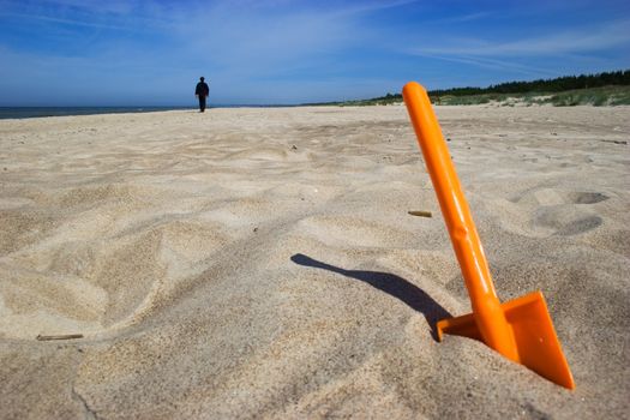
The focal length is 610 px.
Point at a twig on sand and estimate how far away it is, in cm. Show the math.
Pixel: (60, 336)
Opposite edges: (37, 339), (82, 335)
Size in pixels = sqrt((82 - 37)^2 + (339 - 335)^2) = 45 px
True size: about 4.8 cm
Depth = focal length * true size / size in pixels = 610 * 4.8 / 45 = 65.1 cm
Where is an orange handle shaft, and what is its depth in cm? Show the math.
Pixel: (460, 223)
Opposite edges: (412, 82), (510, 358)
Size in pixels = sqrt((510 - 412)^2 + (358 - 82)^2) = 293 px
True size: about 28.0 cm
Depth = focal length * true size / size in pixels = 610 * 28.0 / 293 = 58.3 cm
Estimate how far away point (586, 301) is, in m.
0.693
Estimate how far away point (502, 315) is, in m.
0.577
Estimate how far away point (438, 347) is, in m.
0.592
